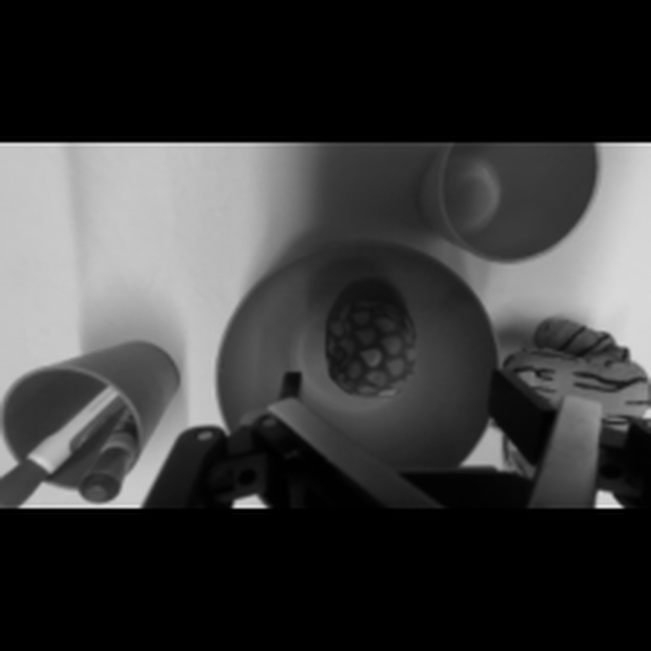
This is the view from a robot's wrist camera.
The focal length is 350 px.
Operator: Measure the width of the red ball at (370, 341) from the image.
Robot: About 57 millimeters.
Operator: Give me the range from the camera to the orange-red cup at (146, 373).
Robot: About 228 millimeters.
